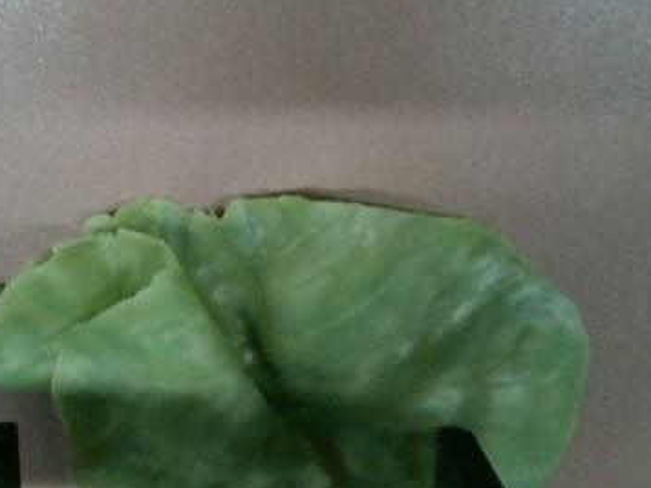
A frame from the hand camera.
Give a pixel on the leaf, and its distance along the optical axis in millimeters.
(286, 390), 146 mm
